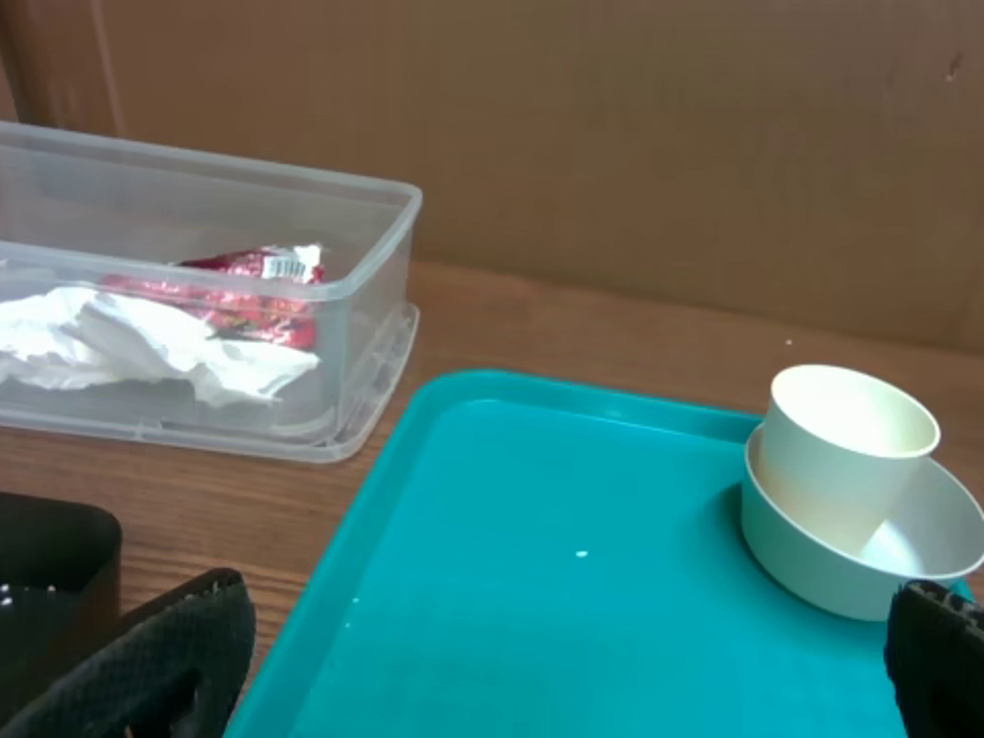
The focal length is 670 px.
Is the tray @ <542, 601> still farther away than 94 mm along the line the tool tip is pointing? Answer yes or no. yes
Which way should I jog the tool to line it up with the red strawberry snack wrapper, left or right? left
What is the lateral distance, with direction, from the gripper tips to the tray @ <542, 601> (millimeters)? Leave out the unit. Use signs: + is right. -14
How far in the gripper's pointing direction does the red strawberry snack wrapper lie beyond the fingertips (millimeters)? Leave out the unit. 229
